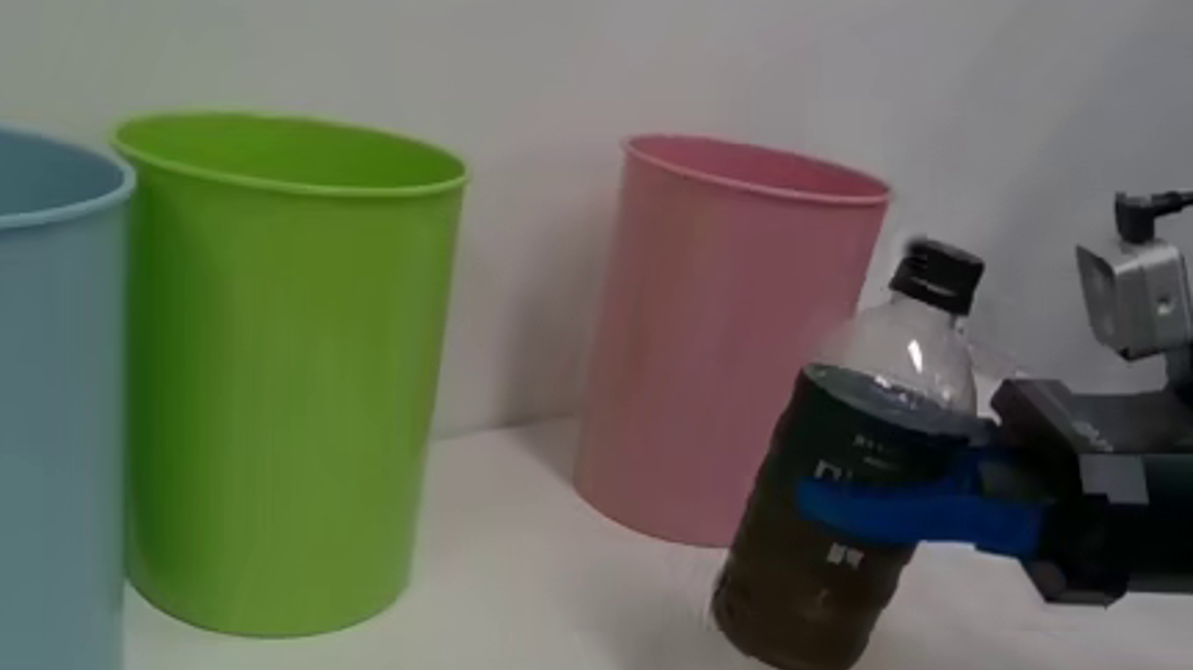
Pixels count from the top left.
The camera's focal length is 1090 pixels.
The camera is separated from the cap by 405 mm.
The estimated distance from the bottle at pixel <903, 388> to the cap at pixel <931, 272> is 45 mm.
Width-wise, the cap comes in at 29 mm.
